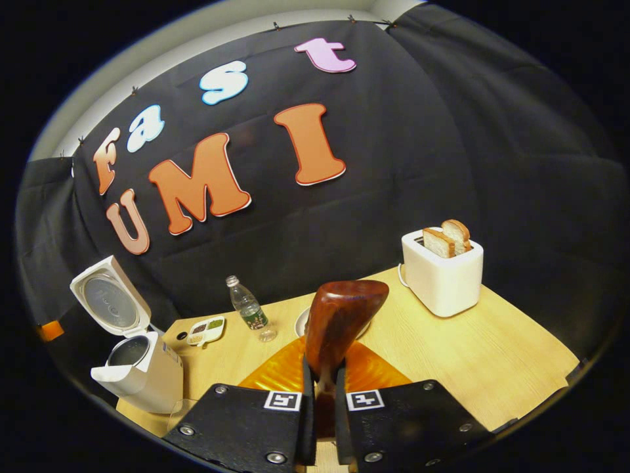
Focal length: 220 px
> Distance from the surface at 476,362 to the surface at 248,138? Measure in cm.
83.4 cm.
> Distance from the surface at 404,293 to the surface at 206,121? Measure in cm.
86.3 cm.
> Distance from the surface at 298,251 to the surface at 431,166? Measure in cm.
54.1 cm.
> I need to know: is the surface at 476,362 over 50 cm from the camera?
No.
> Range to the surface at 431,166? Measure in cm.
57.4 cm.
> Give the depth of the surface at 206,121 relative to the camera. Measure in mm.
541 mm.
